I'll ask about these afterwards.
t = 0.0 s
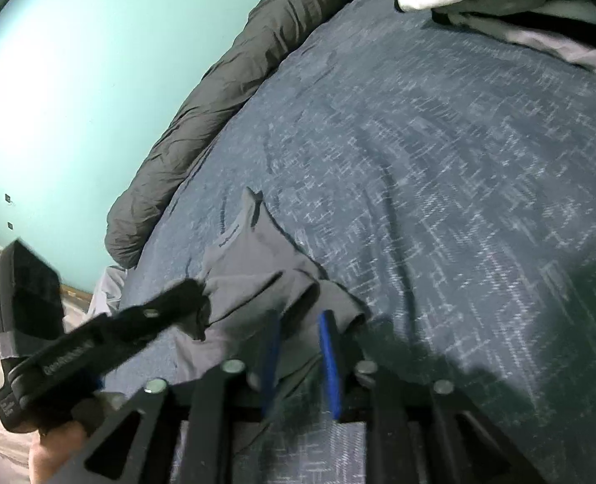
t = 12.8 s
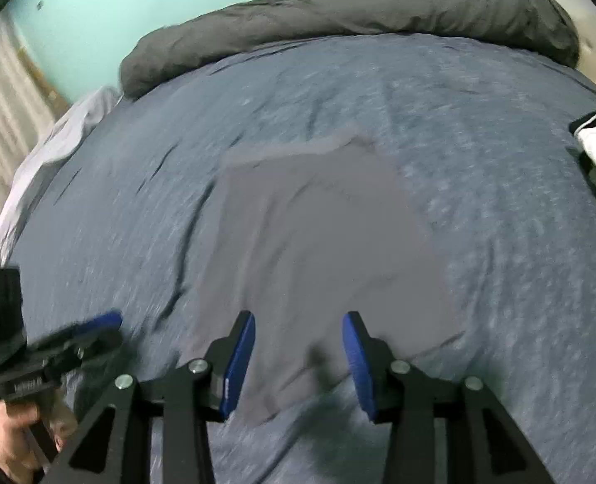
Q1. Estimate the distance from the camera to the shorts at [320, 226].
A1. about 226 mm

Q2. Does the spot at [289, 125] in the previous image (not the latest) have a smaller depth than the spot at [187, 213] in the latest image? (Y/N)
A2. N

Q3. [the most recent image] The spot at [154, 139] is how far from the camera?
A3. about 451 mm

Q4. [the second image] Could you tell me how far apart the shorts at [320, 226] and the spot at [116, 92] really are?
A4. about 1481 mm

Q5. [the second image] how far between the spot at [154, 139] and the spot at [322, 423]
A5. about 565 mm

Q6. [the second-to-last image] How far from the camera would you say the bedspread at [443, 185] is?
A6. about 134 mm

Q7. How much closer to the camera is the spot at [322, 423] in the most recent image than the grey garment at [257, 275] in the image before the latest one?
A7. 95 mm

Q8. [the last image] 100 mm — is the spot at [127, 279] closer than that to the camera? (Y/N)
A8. N

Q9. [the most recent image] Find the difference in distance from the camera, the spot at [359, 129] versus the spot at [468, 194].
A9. about 87 mm

